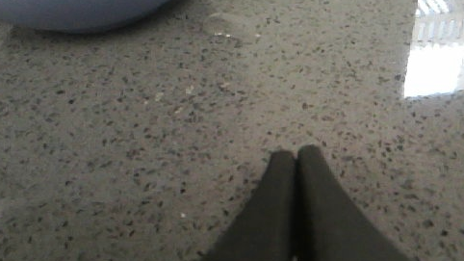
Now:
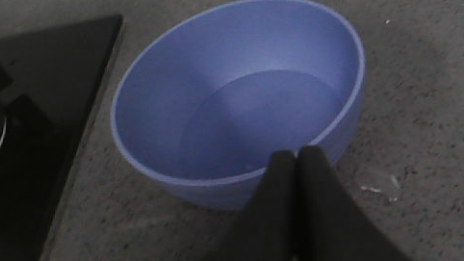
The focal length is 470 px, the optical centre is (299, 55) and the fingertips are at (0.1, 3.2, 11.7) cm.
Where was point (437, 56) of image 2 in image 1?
out of view
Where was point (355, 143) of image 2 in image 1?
out of view
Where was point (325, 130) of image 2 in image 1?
out of view
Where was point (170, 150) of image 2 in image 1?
out of view
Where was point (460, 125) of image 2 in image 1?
out of view
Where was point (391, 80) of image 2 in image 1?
out of view
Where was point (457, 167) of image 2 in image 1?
[328, 18]
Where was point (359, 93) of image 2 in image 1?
out of view
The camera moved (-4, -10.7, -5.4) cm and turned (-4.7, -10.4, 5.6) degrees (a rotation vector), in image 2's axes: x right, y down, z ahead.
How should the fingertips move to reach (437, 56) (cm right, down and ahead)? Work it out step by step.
In image 1: out of view, so can't triangulate
Estimated depth ≈ 35.1 cm
Right of the camera = (x − centre x) × depth ÷ focal length = (437 − 299) × 35.1 ÷ 470 = 10.3 cm
Down from the camera = (y − centre y) × depth ÷ focal length = (56 − 55) × 35.1 ÷ 470 = 0.1 cm
From the fingertips = (right, down, depth) − fingertips = (10.3, 0.1, 35.1) − (0.1, 3.2, 11.7) = (10.2, -3.1, 23.4) cm
Between the fingers? no
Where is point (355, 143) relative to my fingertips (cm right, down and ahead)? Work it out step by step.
In image 1: out of view, so can't triangulate
Estimated depth ≈ 30.8 cm
Right of the camera = (x − centre x) × depth ÷ focal length = (355 − 299) × 30.8 ÷ 470 = 3.7 cm
Down from the camera = (y − centre y) × depth ÷ focal length = (143 − 55) × 30.8 ÷ 470 = 5.8 cm
From the fingertips = (right, down, depth) − fingertips = (3.7, 5.8, 30.8) − (0.1, 3.2, 11.7) = (3.6, 2.6, 19.1) cm
Between the fingers? no
